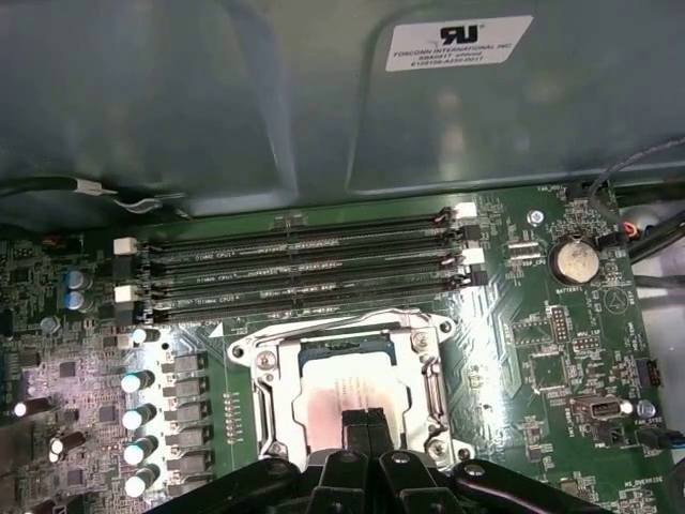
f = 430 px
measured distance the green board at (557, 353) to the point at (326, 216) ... 124 millimetres.
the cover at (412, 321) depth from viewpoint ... 191 millimetres.
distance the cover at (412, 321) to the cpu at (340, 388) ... 43 millimetres.
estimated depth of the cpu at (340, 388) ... 181 millimetres.
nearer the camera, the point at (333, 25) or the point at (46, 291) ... The point at (333, 25).
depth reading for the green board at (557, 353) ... 196 millimetres.
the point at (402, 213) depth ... 200 millimetres.
